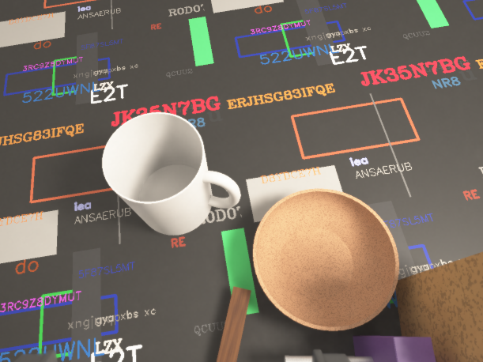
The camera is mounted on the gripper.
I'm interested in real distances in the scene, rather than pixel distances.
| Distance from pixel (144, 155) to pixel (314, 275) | 196 millimetres |
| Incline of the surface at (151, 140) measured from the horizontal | 89° |
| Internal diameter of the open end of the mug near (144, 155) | 78 millimetres |
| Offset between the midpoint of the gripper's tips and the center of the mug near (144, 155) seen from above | 147 millimetres |
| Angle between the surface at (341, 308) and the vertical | 49° |
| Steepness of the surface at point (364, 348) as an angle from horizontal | 90° |
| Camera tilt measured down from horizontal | 65° |
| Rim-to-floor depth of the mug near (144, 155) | 88 millimetres |
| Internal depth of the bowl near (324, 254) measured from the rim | 35 millimetres |
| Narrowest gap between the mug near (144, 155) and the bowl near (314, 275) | 26 millimetres |
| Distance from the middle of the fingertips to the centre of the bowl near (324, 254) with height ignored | 109 millimetres |
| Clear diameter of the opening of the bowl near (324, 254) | 115 millimetres |
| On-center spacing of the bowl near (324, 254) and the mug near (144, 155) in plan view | 153 millimetres |
